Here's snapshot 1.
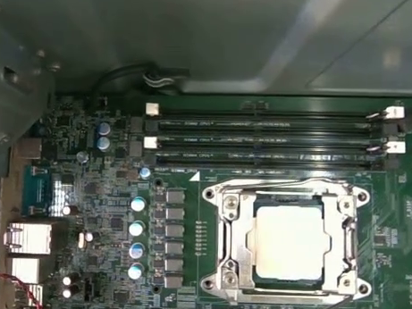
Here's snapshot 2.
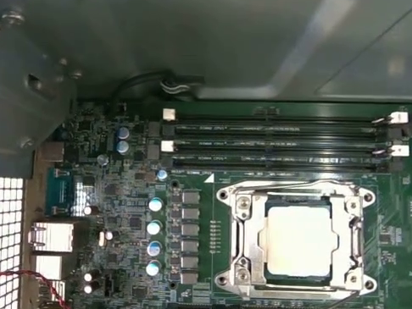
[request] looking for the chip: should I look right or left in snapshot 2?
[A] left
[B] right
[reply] [B] right
